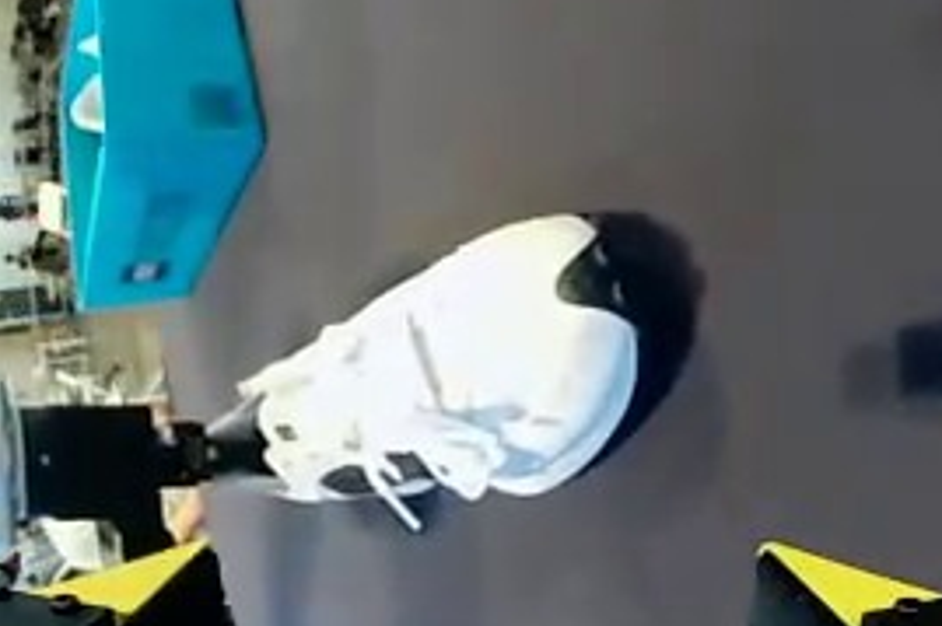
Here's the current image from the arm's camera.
Operator: Suppose a robot must pull the blue box located at (155, 183), not push it, so it ends up further off-centre in the image. Which side of the blue box located at (155, 183) should the gripper hold, left or right?
A: right B: left
Robot: B
Operator: To tow the blue box located at (155, 183) toward the nearer side edge of the picture, do you pull it right?
A: yes B: no
Robot: B
